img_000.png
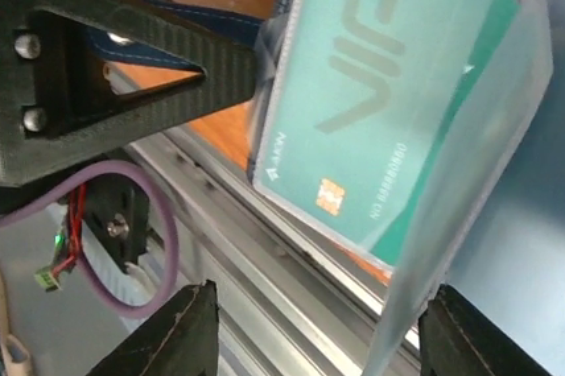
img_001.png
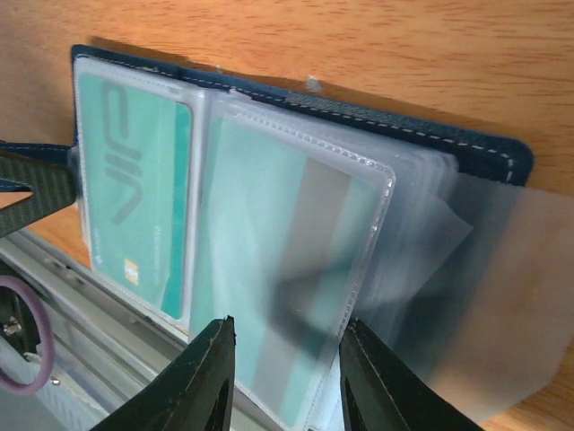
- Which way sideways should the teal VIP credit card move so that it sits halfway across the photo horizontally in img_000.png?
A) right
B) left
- B
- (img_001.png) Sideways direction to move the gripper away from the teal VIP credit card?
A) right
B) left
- A
